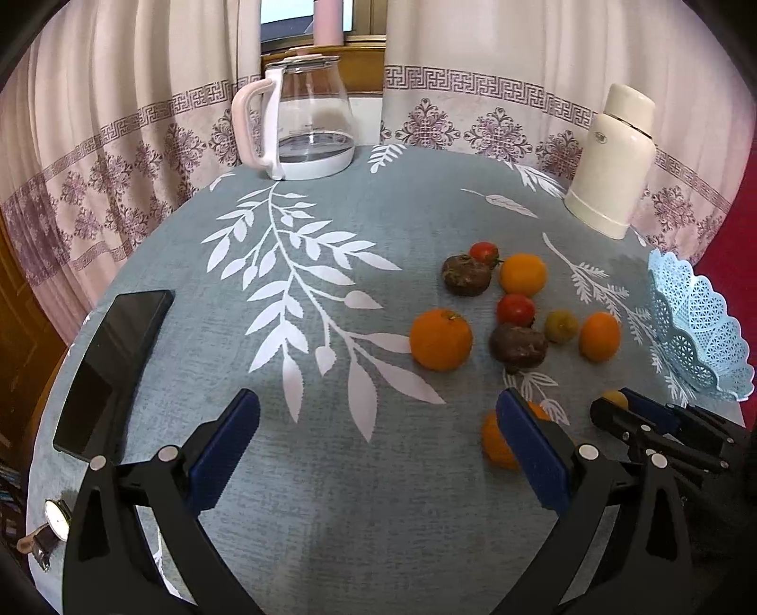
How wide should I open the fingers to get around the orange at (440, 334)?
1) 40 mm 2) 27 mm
1) 40 mm
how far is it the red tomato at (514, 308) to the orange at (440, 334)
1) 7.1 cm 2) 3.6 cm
1) 7.1 cm
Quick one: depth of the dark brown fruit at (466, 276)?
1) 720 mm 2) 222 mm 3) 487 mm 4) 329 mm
2) 222 mm
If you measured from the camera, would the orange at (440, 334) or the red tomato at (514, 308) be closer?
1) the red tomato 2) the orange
2) the orange
